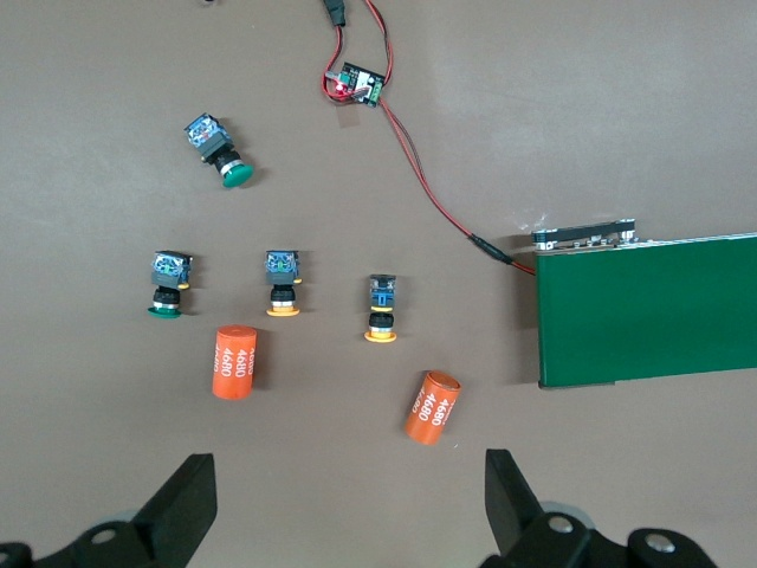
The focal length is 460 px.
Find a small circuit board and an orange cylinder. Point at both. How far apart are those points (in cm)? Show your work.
Small circuit board: at (356, 77), depth: about 51.0 cm
Orange cylinder: at (440, 389), depth: about 54.6 cm
Gap across the image: about 37.0 cm
Depth gap = 54.6 - 51.0 = 3.6 cm
Total distance = sqrt(gap across the image^2 + depth gap^2) = sqrt(37.0^2 + 3.6^2) = 37.2 cm
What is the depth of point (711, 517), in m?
0.619
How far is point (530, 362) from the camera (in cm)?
58.1
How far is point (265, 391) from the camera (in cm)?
59.5
